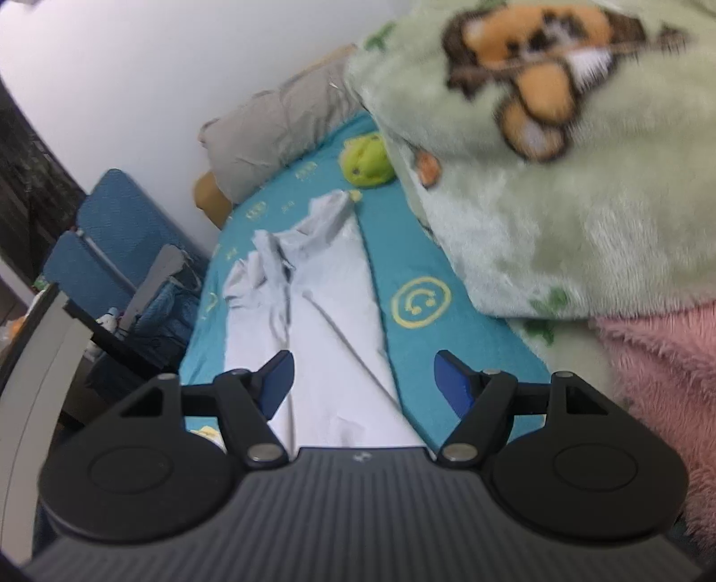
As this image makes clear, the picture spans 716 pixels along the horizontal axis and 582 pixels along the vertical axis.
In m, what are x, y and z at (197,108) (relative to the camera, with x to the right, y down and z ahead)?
(-0.660, -0.673, 1.075)

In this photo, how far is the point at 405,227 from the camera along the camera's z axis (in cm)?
51.9

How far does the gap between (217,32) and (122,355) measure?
120.0 centimetres

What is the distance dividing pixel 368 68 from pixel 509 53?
158 millimetres

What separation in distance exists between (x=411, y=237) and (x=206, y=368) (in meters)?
0.42

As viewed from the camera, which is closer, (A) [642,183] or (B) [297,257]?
(A) [642,183]

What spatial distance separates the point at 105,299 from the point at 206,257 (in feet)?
1.96

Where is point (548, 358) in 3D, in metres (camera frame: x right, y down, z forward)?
(0.162, 0.070, 0.253)

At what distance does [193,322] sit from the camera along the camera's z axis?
1096 millimetres

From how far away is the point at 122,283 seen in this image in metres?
1.32

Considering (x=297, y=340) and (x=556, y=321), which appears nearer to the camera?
(x=556, y=321)

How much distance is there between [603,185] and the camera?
12.0 cm

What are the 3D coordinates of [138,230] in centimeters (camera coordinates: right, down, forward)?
(-99.6, -21.1, 122.1)

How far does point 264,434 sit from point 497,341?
11.39 inches

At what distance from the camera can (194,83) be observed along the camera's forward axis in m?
1.02

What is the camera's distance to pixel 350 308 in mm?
420

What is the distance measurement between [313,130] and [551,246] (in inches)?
40.06

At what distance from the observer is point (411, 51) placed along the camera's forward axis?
236 mm

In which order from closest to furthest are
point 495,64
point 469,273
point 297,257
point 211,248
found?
1. point 495,64
2. point 469,273
3. point 297,257
4. point 211,248

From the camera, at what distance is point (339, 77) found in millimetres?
988

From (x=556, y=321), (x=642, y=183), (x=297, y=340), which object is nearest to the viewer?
(x=642, y=183)

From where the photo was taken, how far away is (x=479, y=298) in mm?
289

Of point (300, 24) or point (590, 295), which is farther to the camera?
point (300, 24)
